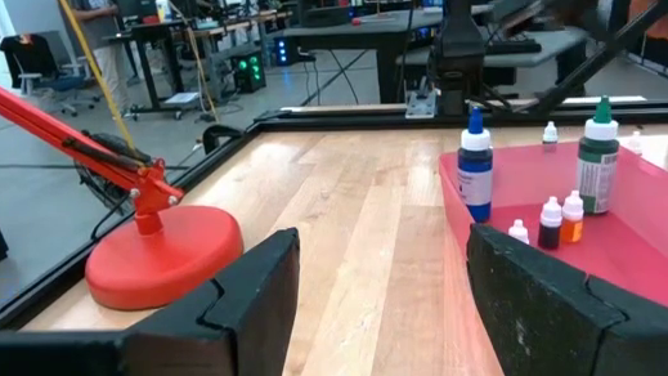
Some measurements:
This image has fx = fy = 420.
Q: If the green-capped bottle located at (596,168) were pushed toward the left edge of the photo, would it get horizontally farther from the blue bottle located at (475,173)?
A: No
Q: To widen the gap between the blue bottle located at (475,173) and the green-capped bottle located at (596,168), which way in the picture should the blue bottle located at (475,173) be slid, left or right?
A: Left
